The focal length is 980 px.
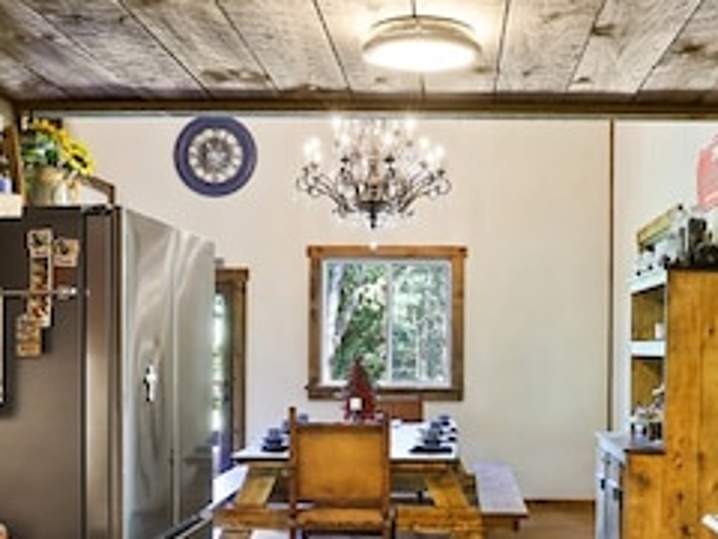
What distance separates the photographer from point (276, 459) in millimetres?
5659

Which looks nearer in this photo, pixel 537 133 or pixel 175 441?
pixel 175 441

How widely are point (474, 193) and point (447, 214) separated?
0.94 feet

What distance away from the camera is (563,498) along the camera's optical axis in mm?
7982

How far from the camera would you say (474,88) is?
3185mm

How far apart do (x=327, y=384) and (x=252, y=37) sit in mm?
5634

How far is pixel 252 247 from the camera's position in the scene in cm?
835

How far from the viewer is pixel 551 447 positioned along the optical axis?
26.3ft

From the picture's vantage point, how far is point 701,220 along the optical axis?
4760mm

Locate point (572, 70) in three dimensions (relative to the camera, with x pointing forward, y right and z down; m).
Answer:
(2.96, 0.65, -0.59)

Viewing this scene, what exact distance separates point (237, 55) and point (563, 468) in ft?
19.4

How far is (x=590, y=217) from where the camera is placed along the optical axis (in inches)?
321

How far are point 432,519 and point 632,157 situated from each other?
359 cm

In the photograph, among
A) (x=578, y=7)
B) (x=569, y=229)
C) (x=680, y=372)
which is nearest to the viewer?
(x=578, y=7)

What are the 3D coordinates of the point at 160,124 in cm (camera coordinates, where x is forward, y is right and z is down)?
(849, -160, -116)

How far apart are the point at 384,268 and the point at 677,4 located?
6.01 m

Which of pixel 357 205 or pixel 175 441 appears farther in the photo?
pixel 357 205

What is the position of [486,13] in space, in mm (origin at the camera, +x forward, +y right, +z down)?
(2520, 330, -638)

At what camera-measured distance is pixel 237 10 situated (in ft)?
8.45

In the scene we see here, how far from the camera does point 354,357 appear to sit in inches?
326

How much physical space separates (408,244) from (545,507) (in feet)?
8.13

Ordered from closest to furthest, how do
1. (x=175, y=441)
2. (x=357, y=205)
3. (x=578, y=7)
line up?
(x=578, y=7) < (x=175, y=441) < (x=357, y=205)
